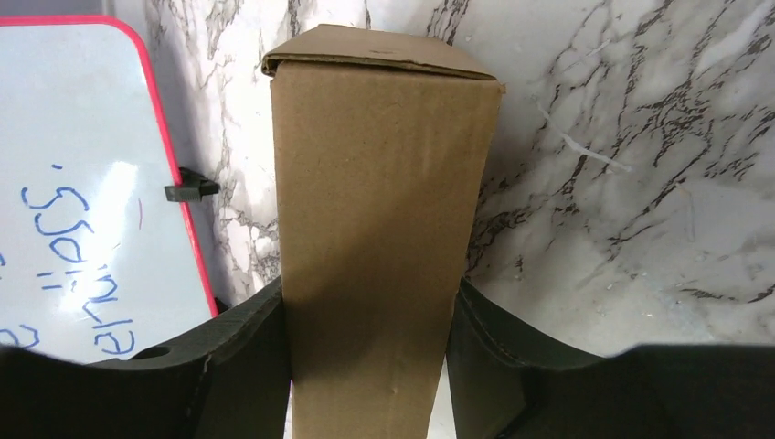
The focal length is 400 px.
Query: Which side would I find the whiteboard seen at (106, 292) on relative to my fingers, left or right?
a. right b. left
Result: b.
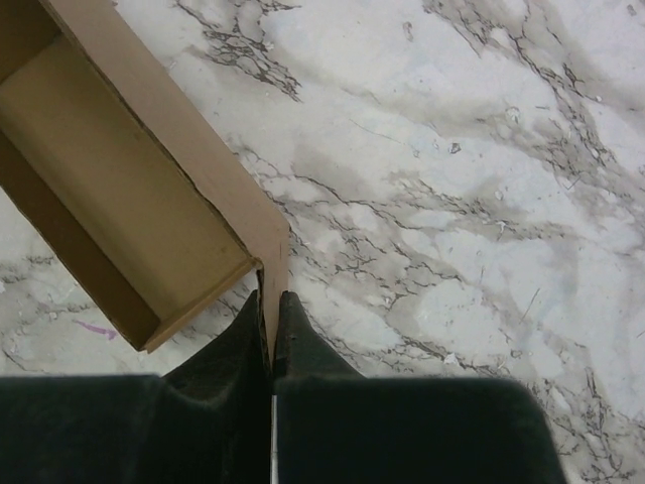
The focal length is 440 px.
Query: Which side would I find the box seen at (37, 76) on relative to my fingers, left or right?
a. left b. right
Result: a.
